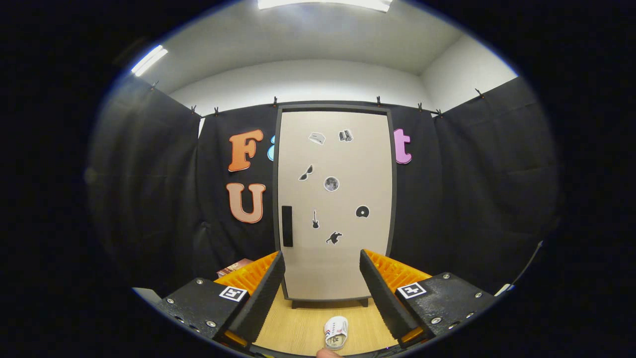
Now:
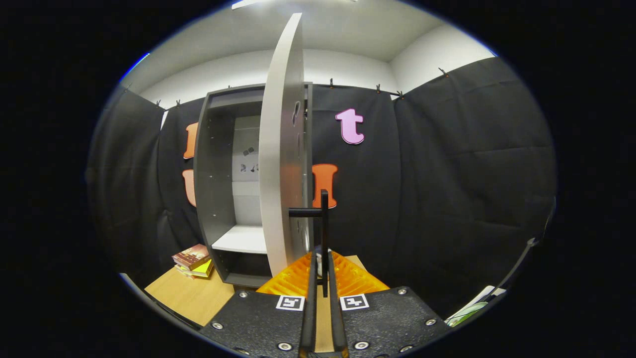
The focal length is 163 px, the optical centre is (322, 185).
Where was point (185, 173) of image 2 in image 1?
[229, 186]
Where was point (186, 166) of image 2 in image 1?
[230, 178]
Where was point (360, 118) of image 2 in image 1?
[408, 138]
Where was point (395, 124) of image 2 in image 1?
[437, 143]
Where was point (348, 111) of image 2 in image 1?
[397, 131]
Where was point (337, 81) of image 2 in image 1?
[383, 99]
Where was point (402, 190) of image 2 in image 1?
[443, 206]
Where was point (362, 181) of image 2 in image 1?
[411, 198]
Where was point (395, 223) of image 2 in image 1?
[435, 236]
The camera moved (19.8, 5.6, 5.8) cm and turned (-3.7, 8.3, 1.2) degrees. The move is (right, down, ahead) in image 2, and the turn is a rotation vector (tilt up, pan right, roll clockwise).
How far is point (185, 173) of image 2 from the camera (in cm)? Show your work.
Same point in image 1: (229, 186)
Lens distortion: too large to triangulate
Depth: about 86.5 cm
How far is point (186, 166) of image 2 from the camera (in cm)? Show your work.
Same point in image 1: (230, 178)
Lens distortion: too large to triangulate
Depth: about 86.3 cm
